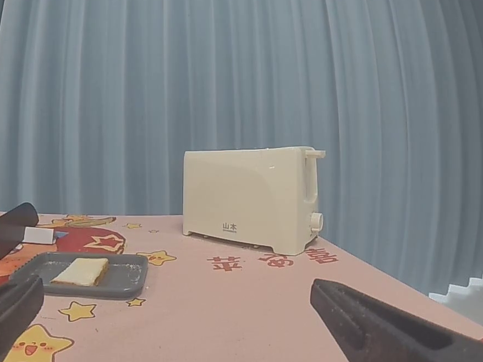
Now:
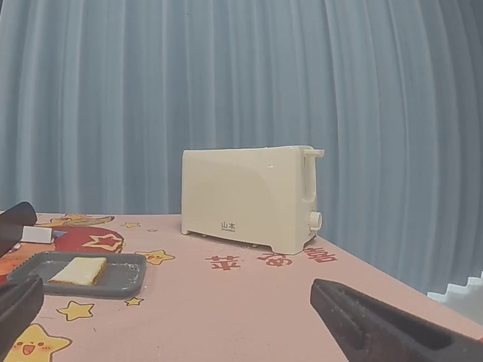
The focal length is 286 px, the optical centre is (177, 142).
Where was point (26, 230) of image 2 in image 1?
[28, 231]
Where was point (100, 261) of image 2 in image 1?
[102, 262]
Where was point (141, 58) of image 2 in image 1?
[142, 59]
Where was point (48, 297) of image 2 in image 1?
[49, 298]
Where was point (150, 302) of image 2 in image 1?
[152, 303]
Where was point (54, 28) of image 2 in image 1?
[56, 30]
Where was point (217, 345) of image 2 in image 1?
[218, 346]
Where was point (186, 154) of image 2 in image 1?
[187, 155]
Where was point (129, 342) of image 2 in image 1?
[130, 342]
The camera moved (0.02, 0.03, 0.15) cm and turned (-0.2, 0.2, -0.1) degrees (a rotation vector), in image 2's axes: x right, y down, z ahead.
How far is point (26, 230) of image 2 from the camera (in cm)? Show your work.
In image 1: (28, 231)
Lens distortion: too large to triangulate
Depth ~ 45.5 cm
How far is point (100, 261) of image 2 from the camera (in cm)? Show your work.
In image 1: (102, 262)
Lens distortion: too large to triangulate
Depth ~ 34.6 cm
